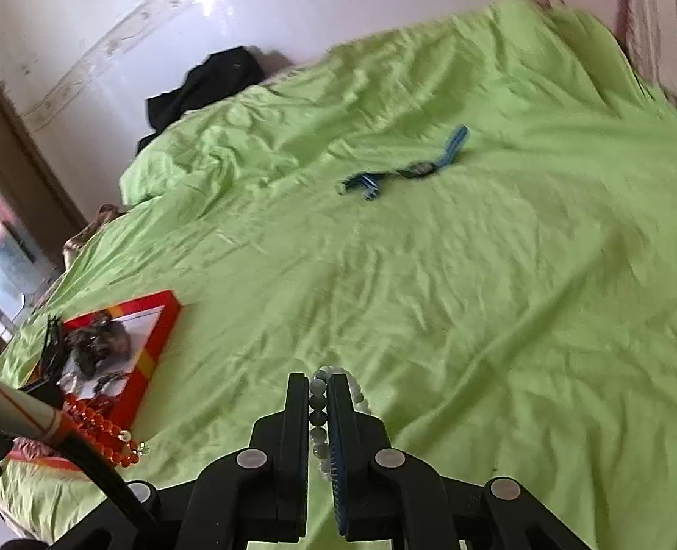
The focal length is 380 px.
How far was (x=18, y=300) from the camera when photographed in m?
0.950

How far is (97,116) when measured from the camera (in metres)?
1.027

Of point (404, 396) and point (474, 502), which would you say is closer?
point (474, 502)

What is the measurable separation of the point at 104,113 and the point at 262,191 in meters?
0.839

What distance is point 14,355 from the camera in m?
0.540

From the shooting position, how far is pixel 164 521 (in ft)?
0.187

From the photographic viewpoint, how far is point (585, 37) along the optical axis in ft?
1.444

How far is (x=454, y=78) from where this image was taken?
544 millimetres

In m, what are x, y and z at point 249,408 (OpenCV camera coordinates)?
(-0.076, 0.117, 0.305)

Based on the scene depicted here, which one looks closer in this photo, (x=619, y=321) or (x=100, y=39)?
(x=619, y=321)

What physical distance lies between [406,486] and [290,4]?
3.302 feet

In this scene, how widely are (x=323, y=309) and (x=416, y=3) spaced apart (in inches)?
31.23

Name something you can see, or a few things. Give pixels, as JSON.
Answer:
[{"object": "pale bead bracelet", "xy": [321, 403]}]

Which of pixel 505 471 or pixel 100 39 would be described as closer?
pixel 505 471

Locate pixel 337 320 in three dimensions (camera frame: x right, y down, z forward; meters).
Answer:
(-0.001, 0.044, 0.359)

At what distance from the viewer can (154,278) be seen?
57.6cm

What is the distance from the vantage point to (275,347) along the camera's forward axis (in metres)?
0.356

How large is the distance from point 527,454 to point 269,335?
0.868 ft
